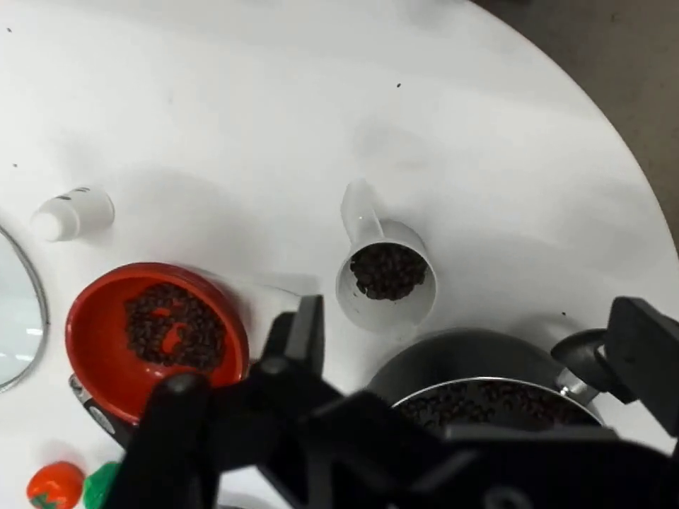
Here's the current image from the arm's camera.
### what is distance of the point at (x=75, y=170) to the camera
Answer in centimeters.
~50.7 cm.

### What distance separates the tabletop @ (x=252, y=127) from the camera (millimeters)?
~470 mm.

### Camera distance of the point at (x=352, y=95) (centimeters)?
~44.9 cm.

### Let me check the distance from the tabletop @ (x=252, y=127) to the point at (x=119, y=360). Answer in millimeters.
~264 mm.

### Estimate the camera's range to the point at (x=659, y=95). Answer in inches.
~42.9 in.

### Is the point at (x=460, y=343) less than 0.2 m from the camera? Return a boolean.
False

